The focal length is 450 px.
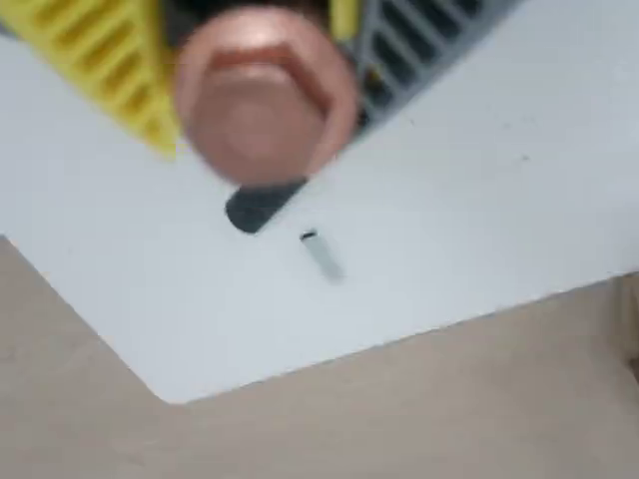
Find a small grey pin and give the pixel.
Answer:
(321,255)

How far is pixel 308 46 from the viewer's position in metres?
0.07

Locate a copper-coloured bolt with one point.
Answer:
(265, 104)
